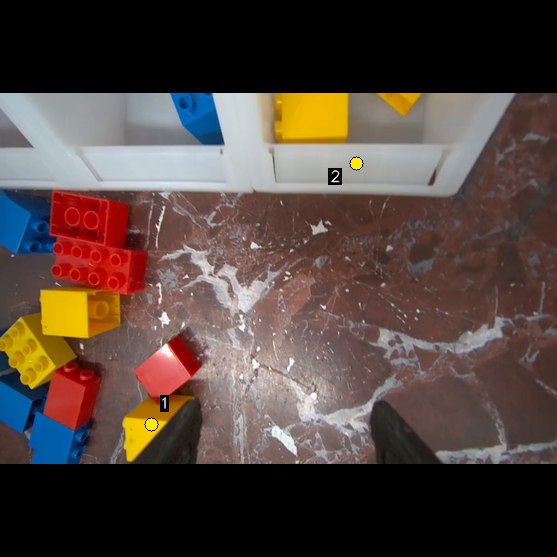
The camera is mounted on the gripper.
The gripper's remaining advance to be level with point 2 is 3.4 inches.
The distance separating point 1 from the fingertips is 5.4 inches.
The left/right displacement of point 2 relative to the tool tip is 1.7 inches right.
